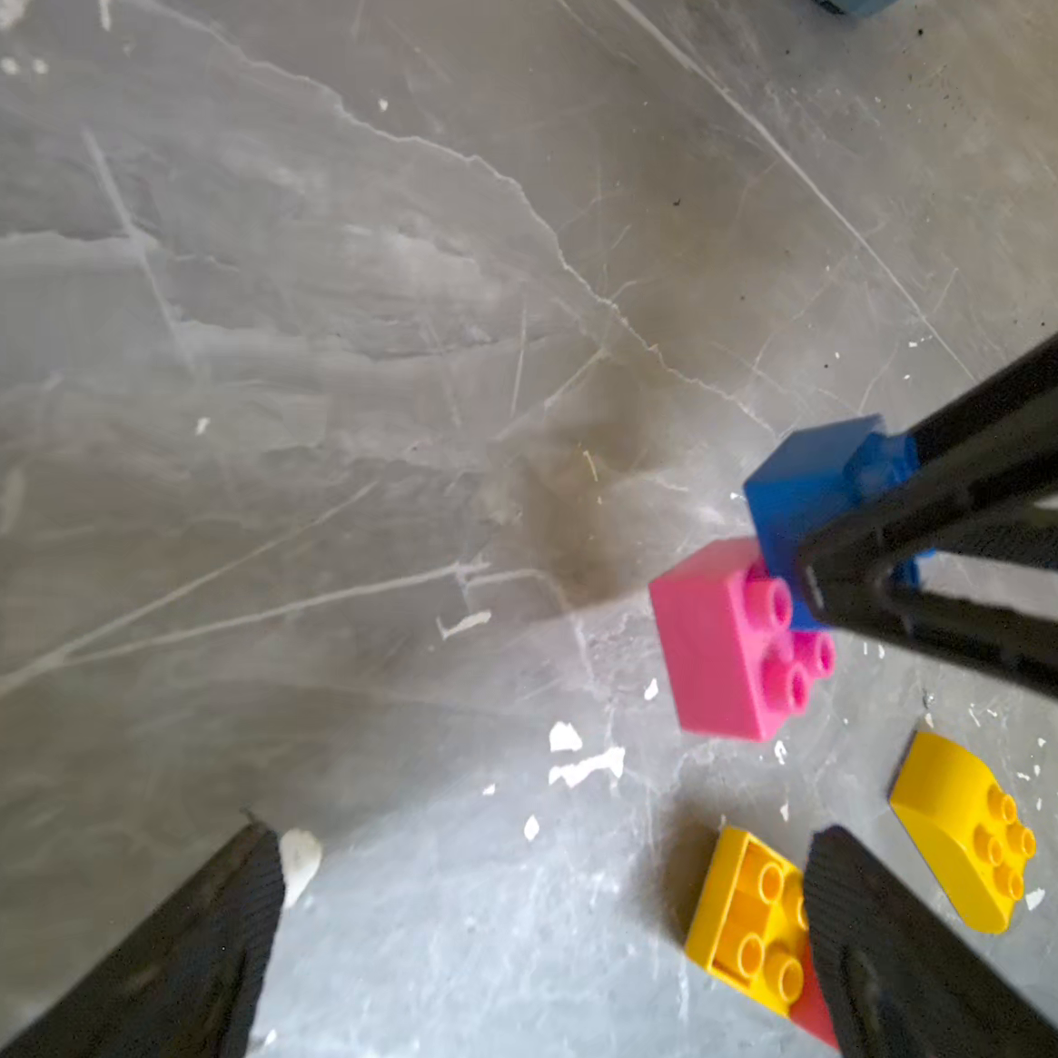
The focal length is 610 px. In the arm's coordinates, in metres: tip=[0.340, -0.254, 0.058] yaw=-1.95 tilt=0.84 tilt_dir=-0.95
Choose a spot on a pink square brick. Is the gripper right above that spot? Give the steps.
Pink square brick: at (744, 666)
Spot straight below the gripper: (424, 799)
Error right in the picture ≈ 0.041 m
Error up in the picture ≈ 0.027 m
Picture right, in the arm's axes = (cos(yaw), sin(yaw)) = (cos(-1.95), sin(-1.95)) = (-0.370, -0.929)
Picture up, in the arm's axes = (-sin(yaw), cos(yaw)) = (0.929, -0.370)
Move = error right × picture right + error up × picture up = 0.041 × (-0.370, -0.929) + 0.027 × (0.929, -0.370) = (0.010, -0.048) m
Goal = tip + move = (0.340, -0.254) + (0.010, -0.048) = (0.350, -0.302) m
Distance to move = √(0.010² + (-0.048)²) = 0.049 m
Lined up (within 0.02 m)? 0.049 ≥ 0.02, so no
